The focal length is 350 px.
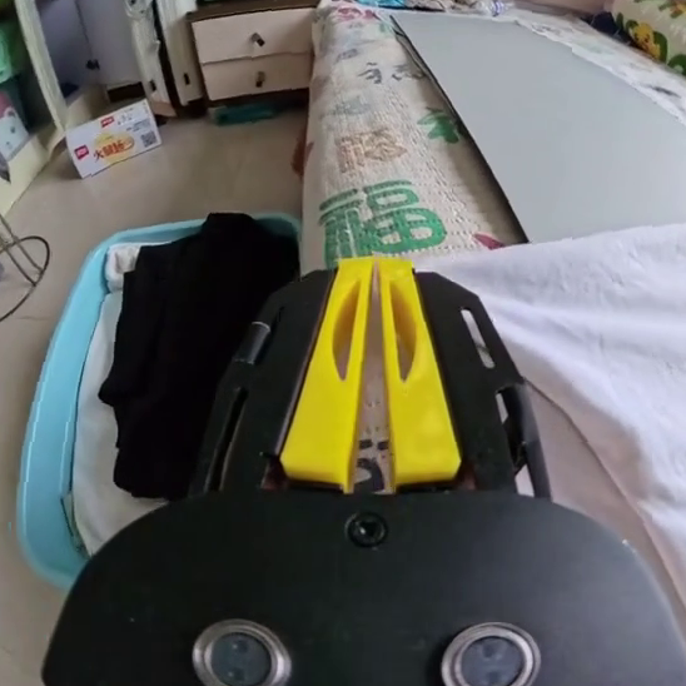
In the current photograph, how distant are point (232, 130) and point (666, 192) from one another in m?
2.36

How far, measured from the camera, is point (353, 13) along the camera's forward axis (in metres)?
1.21

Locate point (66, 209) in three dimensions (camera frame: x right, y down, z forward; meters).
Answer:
(-1.709, -0.679, 1.665)

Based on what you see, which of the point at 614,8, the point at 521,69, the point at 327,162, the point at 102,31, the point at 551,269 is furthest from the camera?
the point at 102,31

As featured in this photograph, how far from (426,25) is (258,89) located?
1.30 meters

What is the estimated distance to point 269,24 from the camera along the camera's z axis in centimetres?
148.4

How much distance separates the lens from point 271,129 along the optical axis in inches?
76.05

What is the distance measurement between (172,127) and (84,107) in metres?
1.09

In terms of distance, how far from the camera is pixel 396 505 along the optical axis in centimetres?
5.9

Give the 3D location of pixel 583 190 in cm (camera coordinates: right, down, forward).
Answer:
(34.0, -19.7, 38.5)

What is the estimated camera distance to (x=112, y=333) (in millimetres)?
779

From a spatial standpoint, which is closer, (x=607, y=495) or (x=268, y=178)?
(x=607, y=495)

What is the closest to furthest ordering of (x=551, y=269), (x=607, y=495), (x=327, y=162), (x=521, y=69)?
(x=607, y=495) → (x=551, y=269) → (x=327, y=162) → (x=521, y=69)

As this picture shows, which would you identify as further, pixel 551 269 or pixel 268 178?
pixel 268 178

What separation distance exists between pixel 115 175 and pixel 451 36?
2073 millimetres

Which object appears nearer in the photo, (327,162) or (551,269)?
(551,269)

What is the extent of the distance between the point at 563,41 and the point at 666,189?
1.36m

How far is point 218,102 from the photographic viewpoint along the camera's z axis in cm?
191.9

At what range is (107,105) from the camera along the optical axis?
95.17 inches

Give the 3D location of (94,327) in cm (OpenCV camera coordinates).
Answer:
(-64.3, -0.4, 79.6)

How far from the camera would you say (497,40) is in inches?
34.93

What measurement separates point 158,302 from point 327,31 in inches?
53.98

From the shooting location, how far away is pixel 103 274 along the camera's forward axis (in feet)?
2.73
